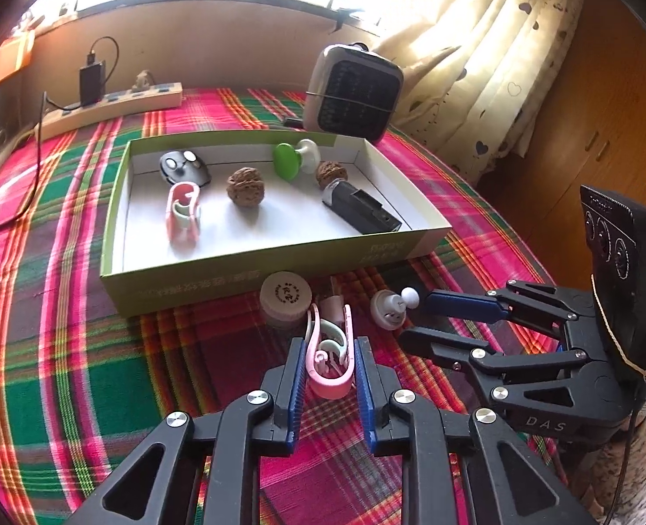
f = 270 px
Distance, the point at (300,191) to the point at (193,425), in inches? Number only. 7.9
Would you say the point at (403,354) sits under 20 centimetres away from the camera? Yes.
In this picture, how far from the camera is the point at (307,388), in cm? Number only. 12.3
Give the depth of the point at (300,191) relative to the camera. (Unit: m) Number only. 0.228
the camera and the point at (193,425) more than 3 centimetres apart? Yes.
